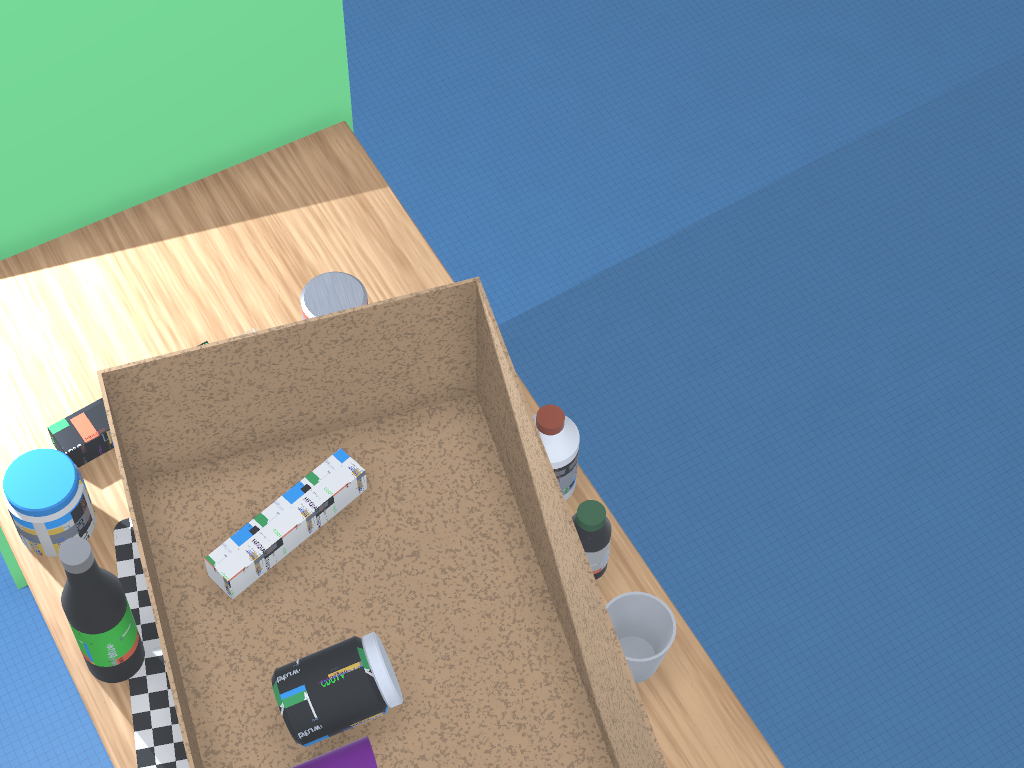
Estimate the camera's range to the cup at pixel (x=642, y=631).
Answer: 190 cm
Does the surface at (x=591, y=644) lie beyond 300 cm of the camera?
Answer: no
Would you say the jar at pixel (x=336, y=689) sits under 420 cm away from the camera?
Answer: yes
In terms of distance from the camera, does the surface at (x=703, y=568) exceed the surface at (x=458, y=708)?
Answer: yes
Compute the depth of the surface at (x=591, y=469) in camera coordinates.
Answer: 287 cm
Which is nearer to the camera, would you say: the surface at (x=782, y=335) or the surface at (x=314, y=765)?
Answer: the surface at (x=314, y=765)
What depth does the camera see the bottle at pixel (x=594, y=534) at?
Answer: 188 cm
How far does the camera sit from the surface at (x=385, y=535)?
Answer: 197 cm
